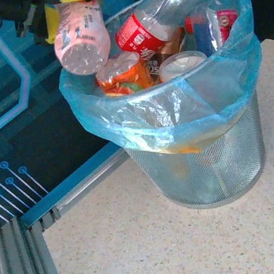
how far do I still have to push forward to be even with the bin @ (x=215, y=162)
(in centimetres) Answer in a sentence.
The approach-axis offset between the TCP and the bin @ (x=215, y=162) is 27.4 cm.

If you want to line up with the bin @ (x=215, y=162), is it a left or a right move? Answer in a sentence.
To line up with the bin @ (x=215, y=162), the gripper must shift right.

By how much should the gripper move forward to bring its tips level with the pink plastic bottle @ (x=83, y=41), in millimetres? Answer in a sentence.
The approach-axis offset between the TCP and the pink plastic bottle @ (x=83, y=41) is 282 mm.

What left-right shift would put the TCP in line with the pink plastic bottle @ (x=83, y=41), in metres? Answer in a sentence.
The side offset from the fingertips to the pink plastic bottle @ (x=83, y=41) works out to 0.052 m to the left.

